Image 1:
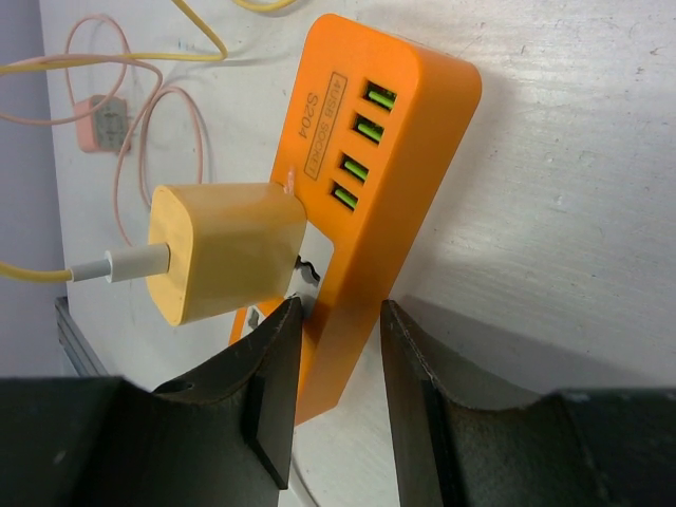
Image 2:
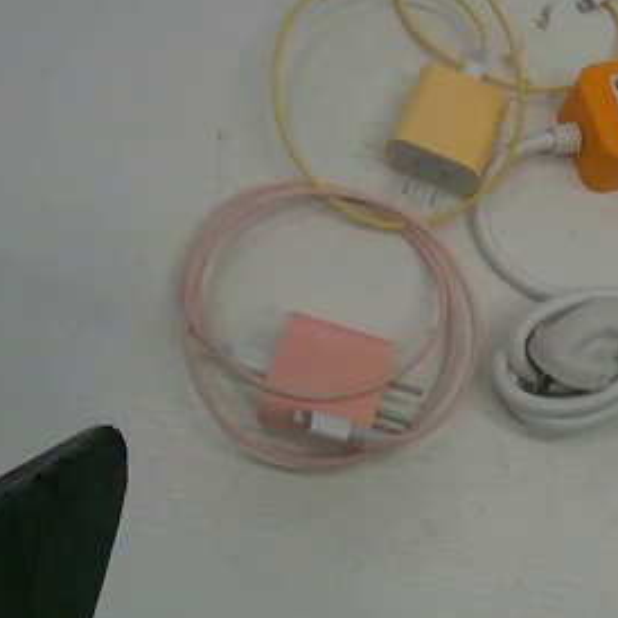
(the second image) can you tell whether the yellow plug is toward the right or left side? right
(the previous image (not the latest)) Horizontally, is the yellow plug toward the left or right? left
